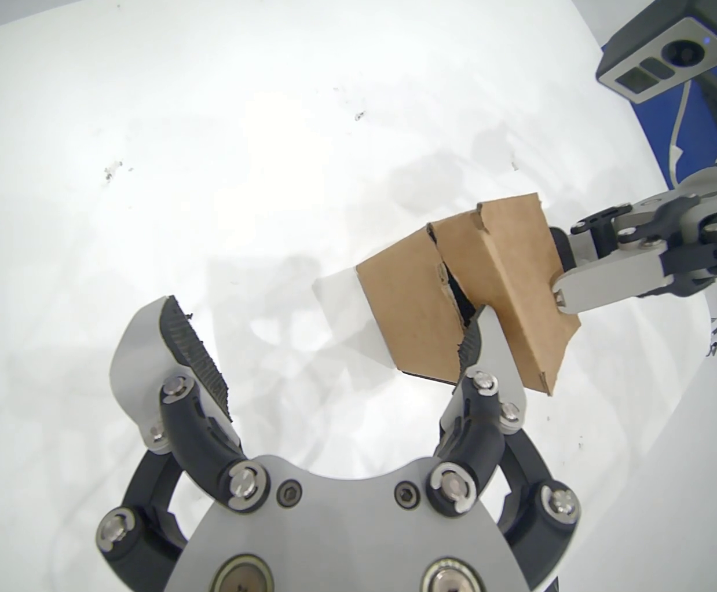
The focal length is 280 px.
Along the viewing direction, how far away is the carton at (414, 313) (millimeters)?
Looks like 160 mm.
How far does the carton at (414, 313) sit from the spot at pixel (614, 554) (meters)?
It's about 0.387 m.
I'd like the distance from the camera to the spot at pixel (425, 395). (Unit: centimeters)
I'd estimate 20.7 cm.
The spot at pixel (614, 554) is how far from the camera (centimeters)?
Roughly 26.8 cm.
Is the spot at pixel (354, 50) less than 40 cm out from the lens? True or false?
true
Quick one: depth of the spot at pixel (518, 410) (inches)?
Close to 3.2 in.
